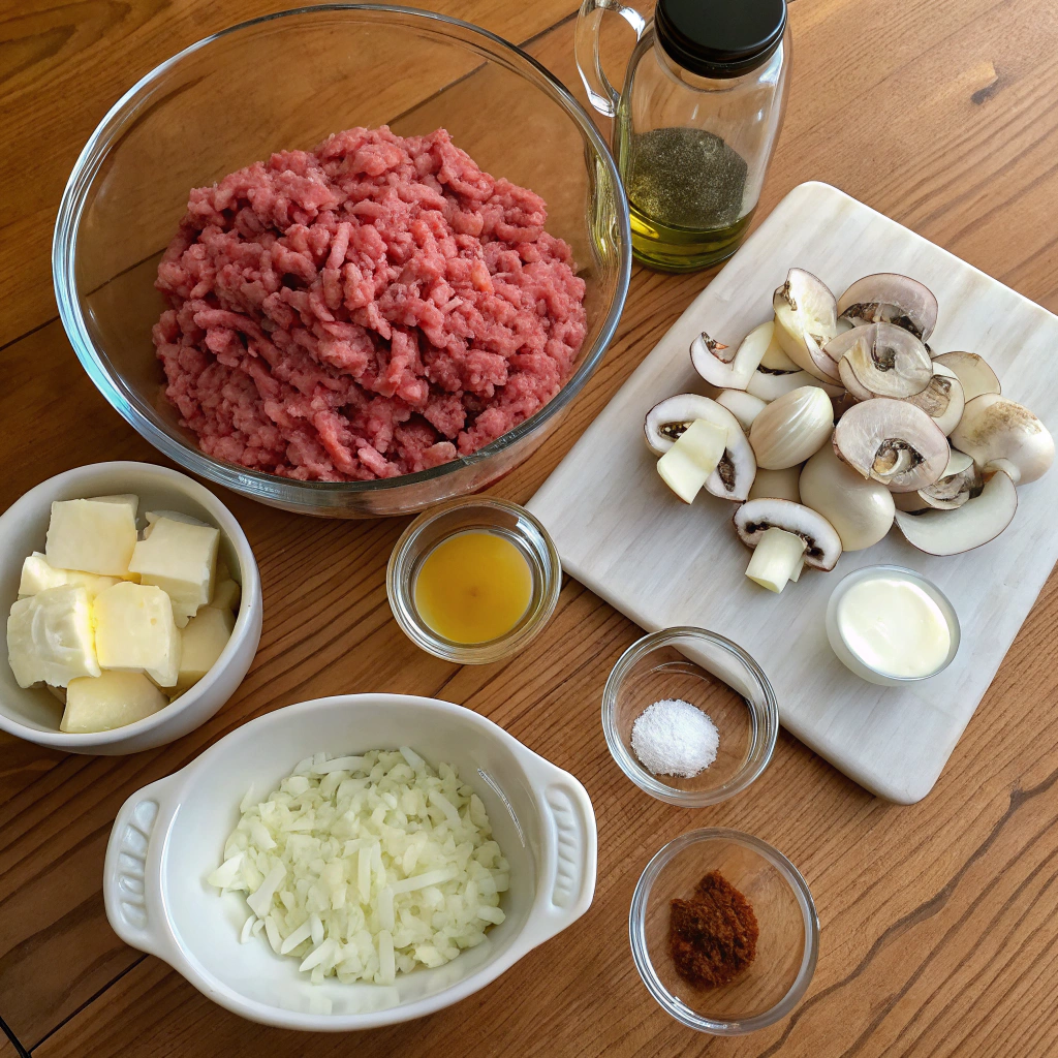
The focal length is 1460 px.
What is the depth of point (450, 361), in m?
0.528
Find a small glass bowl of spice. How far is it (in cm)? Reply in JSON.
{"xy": [723, 932], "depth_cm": 54.1}
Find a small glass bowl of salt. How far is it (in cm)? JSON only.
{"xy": [689, 716], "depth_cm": 56.8}
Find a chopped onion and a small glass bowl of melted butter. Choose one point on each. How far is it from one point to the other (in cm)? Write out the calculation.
Chopped onion: at (366, 867), depth ≈ 52.0 cm
Small glass bowl of melted butter: at (473, 579), depth ≈ 58.3 cm
Difference across the image ≈ 10.7 cm
Depth difference = 58.3 − 52.0 = 6.3 cm
Distance = √(difference across the image² + depth difference²) = √(10.7² + 6.3²) = 12.4 cm
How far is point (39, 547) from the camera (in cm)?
54.8
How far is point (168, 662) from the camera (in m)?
0.520
